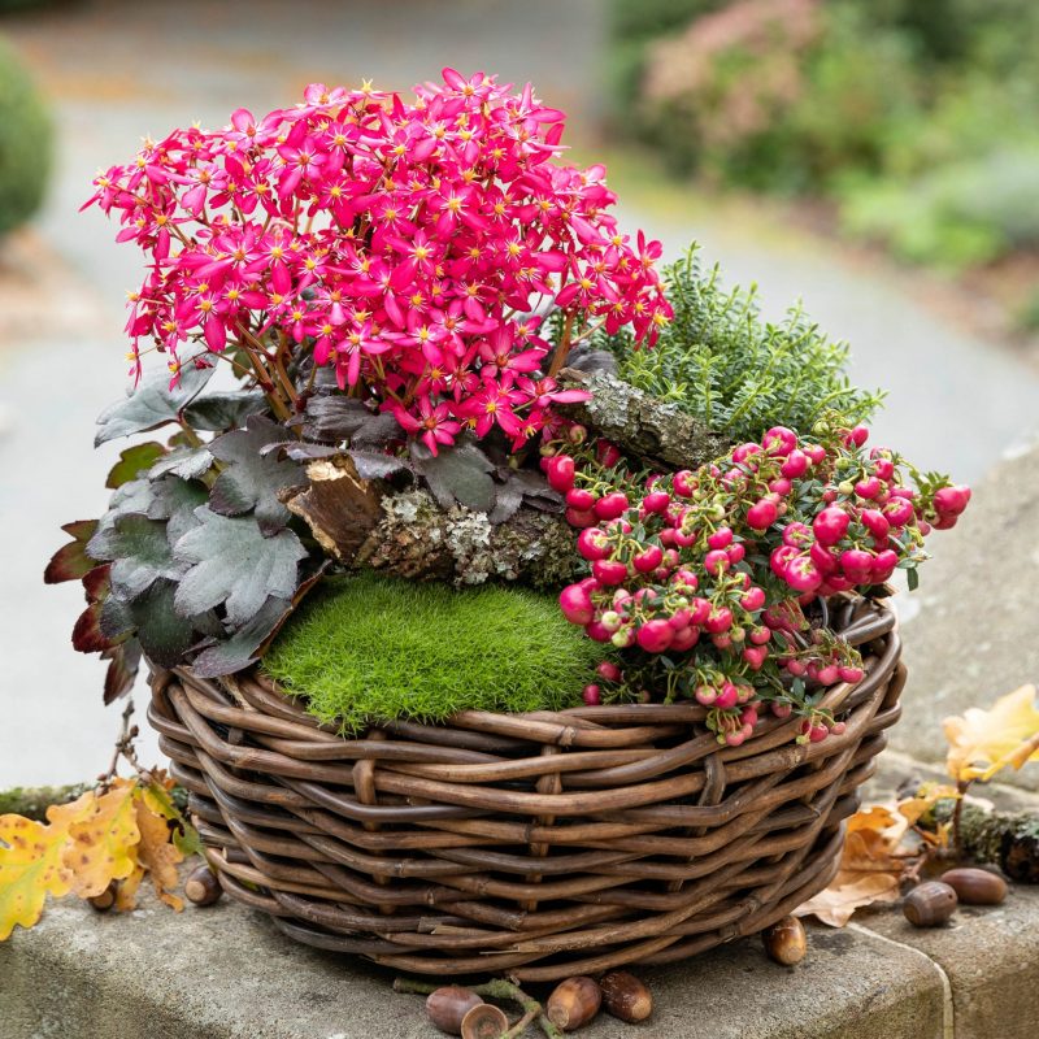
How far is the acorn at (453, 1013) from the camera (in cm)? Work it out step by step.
Opposite edges: (467, 988), (440, 1031)
Actual size ≈ 2.2 cm
Apparent size = √((467 - 440)² + (1031 - 988)²) = 51 px
Focal length ≈ 2730 px
Distance from the camera = focal length · actual size / apparent size = 2730 · 2.2 / 51 = 117.8 cm
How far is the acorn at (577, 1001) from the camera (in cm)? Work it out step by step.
Opposite edges: (546, 1004), (601, 1004)
Actual size ≈ 2.4 cm
Apparent size = 601 - 546 = 55 px
Distance from the camera = focal length · actual size / apparent size = 2730 · 2.4 / 55 = 119.1 cm
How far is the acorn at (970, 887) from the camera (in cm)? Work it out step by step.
Opposite edges: (942, 882), (1006, 882)
Actual size ≈ 3.1 cm
Apparent size = 1006 - 942 = 64 px
Distance from the camera = focal length · actual size / apparent size = 2730 · 3.1 / 64 = 132.2 cm
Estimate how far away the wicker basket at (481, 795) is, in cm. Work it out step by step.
Opposite edges: (162, 752), (904, 681)
Actual size ≈ 32.1 cm
Apparent size = √((904 - 162)² + (752 - 681)²) = 745 px
Distance from the camera = focal length · actual size / apparent size = 2730 · 32.1 / 745 = 117.6 cm
